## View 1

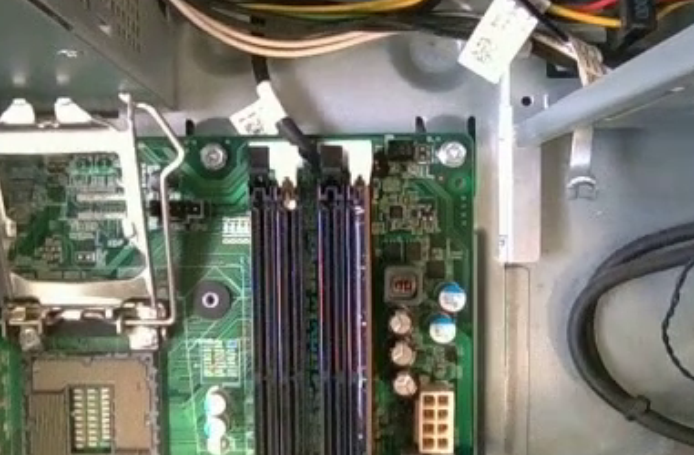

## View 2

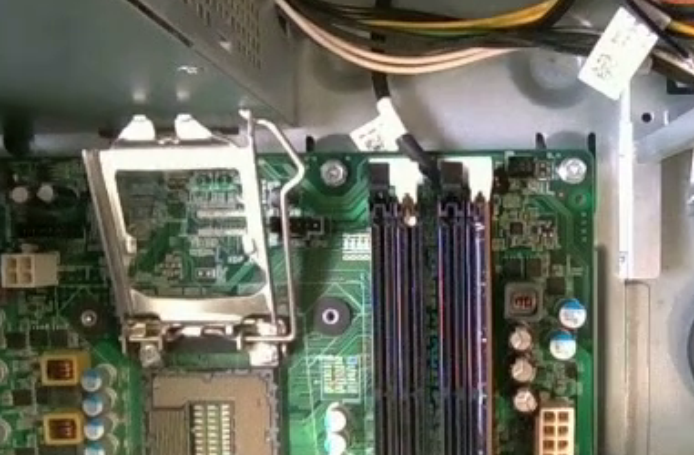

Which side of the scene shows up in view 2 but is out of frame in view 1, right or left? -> Left.
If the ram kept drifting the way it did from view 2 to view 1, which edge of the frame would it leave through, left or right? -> Left.
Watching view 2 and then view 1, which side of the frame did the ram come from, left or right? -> Right.
